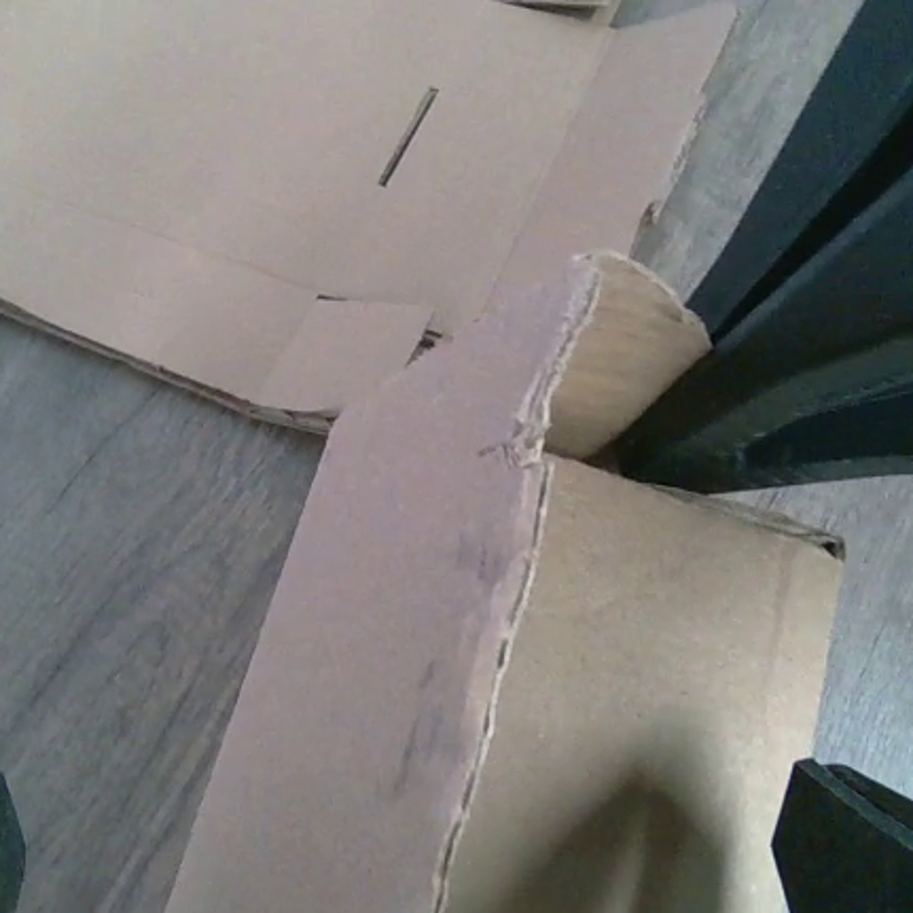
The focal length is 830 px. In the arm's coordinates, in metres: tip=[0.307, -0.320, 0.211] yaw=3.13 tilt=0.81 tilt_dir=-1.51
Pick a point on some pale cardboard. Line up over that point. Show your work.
Pale cardboard: pixel (147, 174)
Spot straight below the gripper: (446, 831)
Error right in the image ≈ -0.128 m
Error up in the image ≈ 0.280 m
Image right, in the arm's axes = (cos(yaw), sin(yaw)) = (cos(3.13), sin(3.13)) = (-1.000, 0.012)
Image up, in the arm's axes = (-sin(yaw), cos(yaw)) = (-0.012, -1.000)
Move = error right × image right + error up × image up = -0.128 × (-1.000, 0.012) + 0.280 × (-0.012, -1.000) = (0.125, -0.282) m
Goal = tip + move = (0.307, -0.320) + (0.125, -0.282) = (0.432, -0.602) m
Distance to move = √(0.125² + (-0.282)²) = 0.308 m
Lined up to begin with (within 0.02 m)? 0.308 ≥ 0.02, so no
